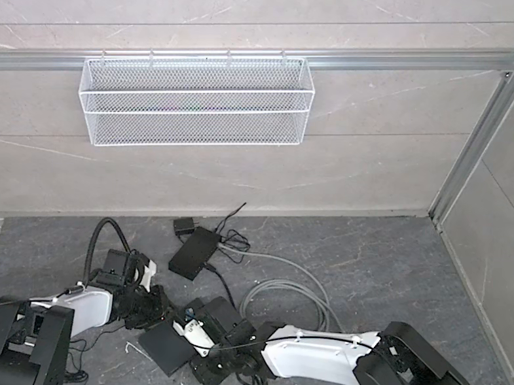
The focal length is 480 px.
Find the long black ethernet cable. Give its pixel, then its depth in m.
(206, 264), 1.124 m
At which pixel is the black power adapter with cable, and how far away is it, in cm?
(183, 226), 120.0 cm
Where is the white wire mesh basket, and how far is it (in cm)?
(118, 110), 95.9 cm
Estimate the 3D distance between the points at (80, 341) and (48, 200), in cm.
42.6
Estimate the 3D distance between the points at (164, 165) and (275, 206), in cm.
31.7
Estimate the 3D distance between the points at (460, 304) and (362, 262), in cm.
22.8
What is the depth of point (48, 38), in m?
0.920
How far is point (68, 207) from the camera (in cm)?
126.1
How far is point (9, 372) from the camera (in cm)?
54.6
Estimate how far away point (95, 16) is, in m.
0.892
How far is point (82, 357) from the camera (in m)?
0.975
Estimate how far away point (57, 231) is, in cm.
121.4
